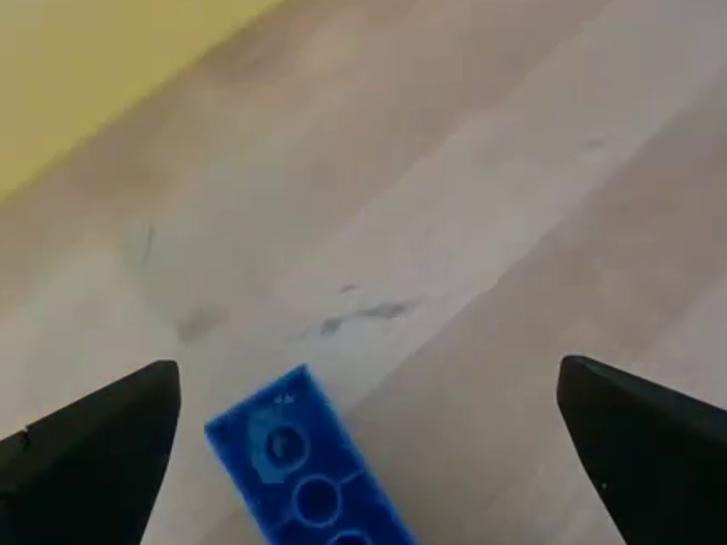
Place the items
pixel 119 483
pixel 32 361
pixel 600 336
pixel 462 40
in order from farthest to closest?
pixel 462 40 → pixel 600 336 → pixel 32 361 → pixel 119 483

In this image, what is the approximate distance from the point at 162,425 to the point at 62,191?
94 millimetres

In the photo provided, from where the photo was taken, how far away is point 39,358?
14.0 cm

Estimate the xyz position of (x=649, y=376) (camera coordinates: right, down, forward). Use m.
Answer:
(0.080, 0.030, 0.159)

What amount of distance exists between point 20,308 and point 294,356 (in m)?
0.078

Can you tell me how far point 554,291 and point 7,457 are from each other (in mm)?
142

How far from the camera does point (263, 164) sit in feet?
0.534

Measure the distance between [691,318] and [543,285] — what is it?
0.044m

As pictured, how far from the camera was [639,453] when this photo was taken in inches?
3.43

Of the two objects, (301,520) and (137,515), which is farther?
(301,520)

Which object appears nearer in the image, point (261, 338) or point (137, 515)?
point (137, 515)

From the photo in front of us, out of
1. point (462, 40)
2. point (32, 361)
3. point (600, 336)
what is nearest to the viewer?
point (32, 361)

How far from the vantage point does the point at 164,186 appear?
0.157m

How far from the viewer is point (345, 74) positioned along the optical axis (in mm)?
174

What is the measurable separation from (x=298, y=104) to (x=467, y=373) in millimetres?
96

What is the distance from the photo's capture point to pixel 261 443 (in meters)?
0.120

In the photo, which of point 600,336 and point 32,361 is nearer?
point 32,361

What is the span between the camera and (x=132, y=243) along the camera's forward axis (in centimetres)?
15.1

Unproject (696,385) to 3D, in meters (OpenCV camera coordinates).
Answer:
(0.094, 0.032, 0.160)

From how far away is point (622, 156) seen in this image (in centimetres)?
17.8

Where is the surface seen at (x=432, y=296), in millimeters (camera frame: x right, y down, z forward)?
(19, 7, 158)

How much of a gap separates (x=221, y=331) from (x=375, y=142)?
0.074 meters

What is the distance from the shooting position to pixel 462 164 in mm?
170
